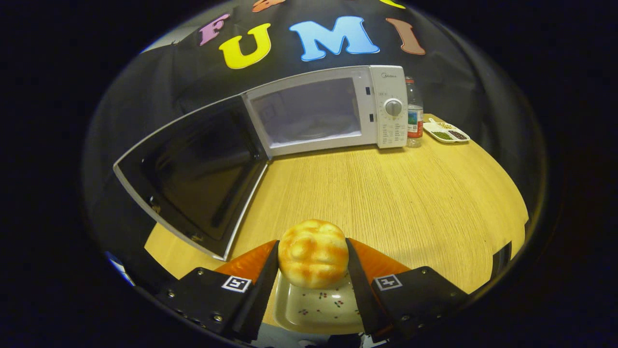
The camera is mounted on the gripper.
What's the depth to the spot at pixel (x=414, y=274)?
(A) 1.3cm
(B) 6.1cm
(C) 2.8cm
(D) 13.3cm
Answer: (B) 6.1cm
Say how far the light wooden table near (x=386, y=193) is from the round golden bread bun near (x=313, y=259).
(A) 22.3cm
(B) 4.7cm
(C) 10.2cm
Answer: (A) 22.3cm
Can you tell how far the light wooden table near (x=386, y=193) is from the camera?
(A) 12.7cm
(B) 59.2cm
(C) 27.4cm
Answer: (C) 27.4cm
Estimate depth: the spot at pixel (x=240, y=152).
(A) 56.9cm
(B) 101.6cm
(C) 31.8cm
Answer: (C) 31.8cm
I'm trying to tell which is farther from the camera, the round golden bread bun near (x=313, y=259) or the spot at pixel (x=209, y=86).
(A) the spot at pixel (x=209, y=86)
(B) the round golden bread bun near (x=313, y=259)
Answer: (A) the spot at pixel (x=209, y=86)
